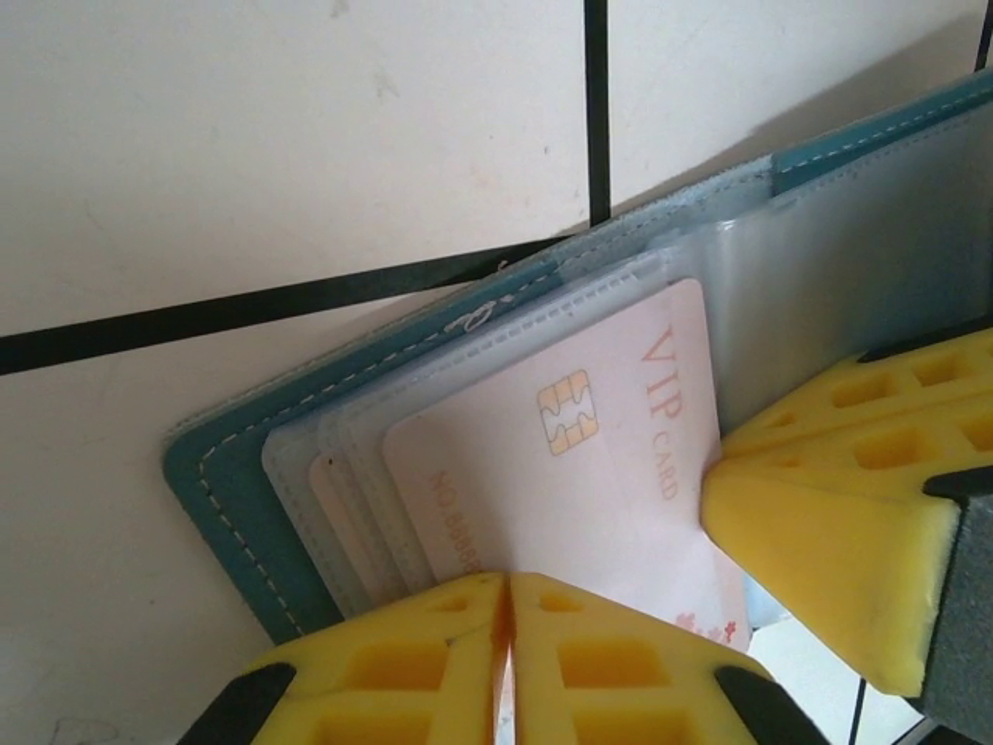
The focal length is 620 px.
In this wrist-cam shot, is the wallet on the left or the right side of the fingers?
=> right
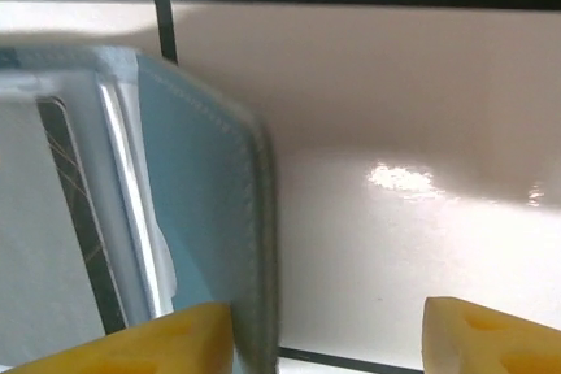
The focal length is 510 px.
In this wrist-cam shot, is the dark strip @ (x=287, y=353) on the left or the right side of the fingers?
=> left
